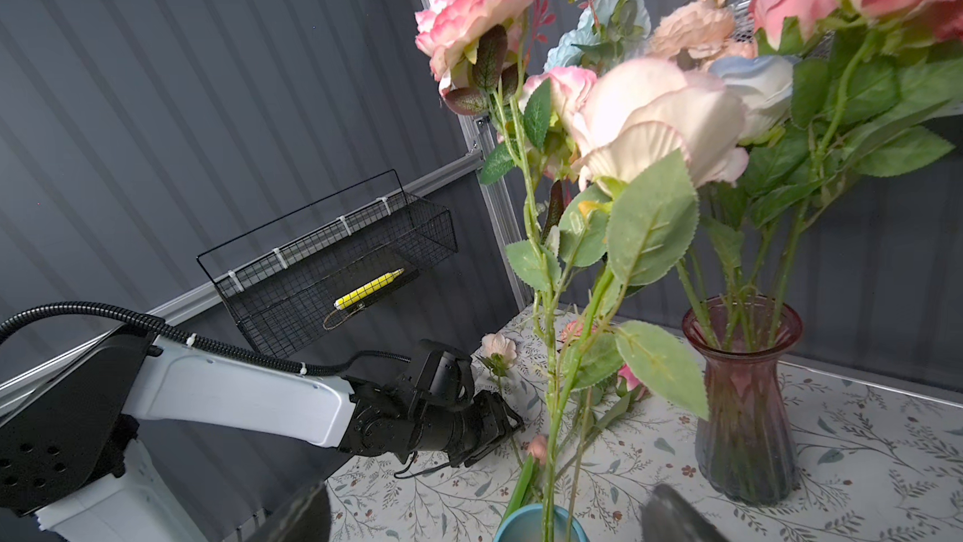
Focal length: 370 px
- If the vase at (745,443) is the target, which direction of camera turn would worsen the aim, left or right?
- Left
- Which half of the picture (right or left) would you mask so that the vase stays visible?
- Left
